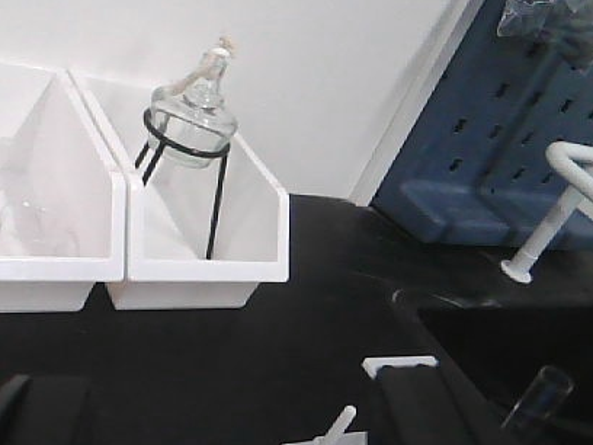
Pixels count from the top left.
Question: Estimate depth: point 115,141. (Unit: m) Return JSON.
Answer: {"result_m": 0.585}

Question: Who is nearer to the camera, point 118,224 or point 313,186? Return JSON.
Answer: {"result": "point 118,224"}

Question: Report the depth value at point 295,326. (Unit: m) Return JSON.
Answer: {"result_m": 0.684}

